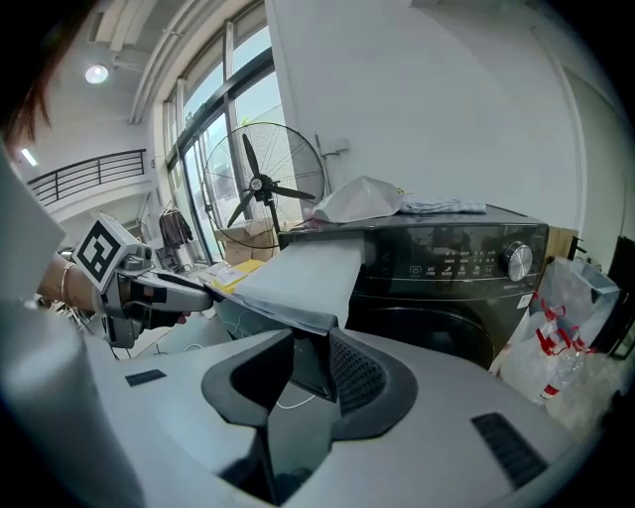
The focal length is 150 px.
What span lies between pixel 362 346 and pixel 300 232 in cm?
27.6

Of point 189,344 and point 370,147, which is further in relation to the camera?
point 189,344

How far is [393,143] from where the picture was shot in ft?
2.226

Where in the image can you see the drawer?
(308, 273)

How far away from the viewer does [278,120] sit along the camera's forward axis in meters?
1.124

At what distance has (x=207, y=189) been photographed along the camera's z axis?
1.834 meters

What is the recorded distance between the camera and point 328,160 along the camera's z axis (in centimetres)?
86.9

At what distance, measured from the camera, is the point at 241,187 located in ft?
5.107

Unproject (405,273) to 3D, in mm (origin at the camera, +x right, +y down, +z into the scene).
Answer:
(154, 30, 233)

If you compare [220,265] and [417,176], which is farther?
[220,265]

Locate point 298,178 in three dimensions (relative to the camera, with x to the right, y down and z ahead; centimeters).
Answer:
(-10.3, -47.6, 85.4)

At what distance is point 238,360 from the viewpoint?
0.060 meters

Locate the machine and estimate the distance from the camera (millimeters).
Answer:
(445, 268), 199 millimeters

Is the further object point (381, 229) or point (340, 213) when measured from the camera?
point (340, 213)

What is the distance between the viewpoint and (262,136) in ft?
2.424

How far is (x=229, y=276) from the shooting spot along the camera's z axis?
870mm

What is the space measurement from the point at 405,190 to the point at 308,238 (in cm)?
77.8

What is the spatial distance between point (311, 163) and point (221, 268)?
3.982 feet

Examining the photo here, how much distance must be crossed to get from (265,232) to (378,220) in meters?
1.213
